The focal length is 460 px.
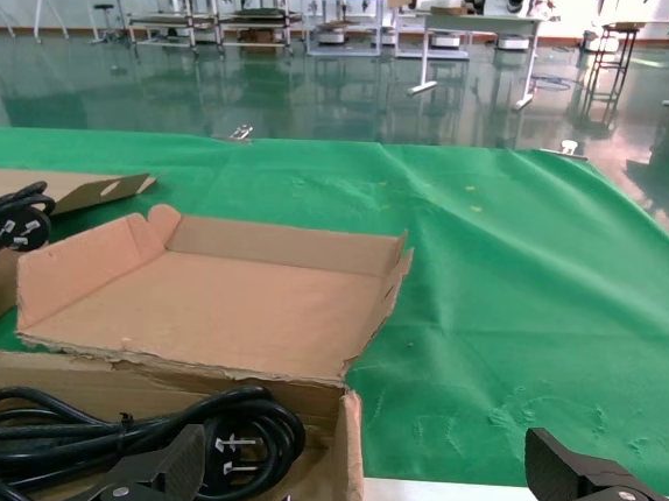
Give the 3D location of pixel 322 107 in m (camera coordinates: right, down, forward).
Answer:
(-0.087, -1.035, 3.315)

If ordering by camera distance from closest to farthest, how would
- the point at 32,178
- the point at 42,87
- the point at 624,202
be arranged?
the point at 624,202 → the point at 32,178 → the point at 42,87

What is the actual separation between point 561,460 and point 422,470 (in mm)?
153

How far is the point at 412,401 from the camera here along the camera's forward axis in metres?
0.30

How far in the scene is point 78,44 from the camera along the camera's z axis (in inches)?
205.64

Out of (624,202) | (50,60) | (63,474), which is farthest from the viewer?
(50,60)

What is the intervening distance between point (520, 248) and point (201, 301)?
30.6 centimetres

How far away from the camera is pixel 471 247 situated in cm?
45.3

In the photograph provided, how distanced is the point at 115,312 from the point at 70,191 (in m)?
0.15

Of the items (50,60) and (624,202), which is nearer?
(624,202)

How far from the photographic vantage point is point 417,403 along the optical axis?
29.5cm

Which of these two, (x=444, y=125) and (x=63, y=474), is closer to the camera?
(x=63, y=474)

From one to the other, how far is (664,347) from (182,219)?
447 millimetres

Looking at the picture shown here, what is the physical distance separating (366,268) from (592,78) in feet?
14.04

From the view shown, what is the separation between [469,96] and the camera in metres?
3.40

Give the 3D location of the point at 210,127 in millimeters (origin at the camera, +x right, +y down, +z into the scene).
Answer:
(-828, -822, 3078)

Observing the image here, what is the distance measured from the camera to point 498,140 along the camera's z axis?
2.76 metres

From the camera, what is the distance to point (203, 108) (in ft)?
11.10

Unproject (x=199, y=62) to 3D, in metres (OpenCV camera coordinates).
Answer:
(-1.302, -1.824, 4.451)

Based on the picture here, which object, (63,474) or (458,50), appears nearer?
(63,474)

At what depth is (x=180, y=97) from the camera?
362.8 centimetres

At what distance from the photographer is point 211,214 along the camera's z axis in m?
0.53

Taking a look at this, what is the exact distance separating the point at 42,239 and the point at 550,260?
1.455ft
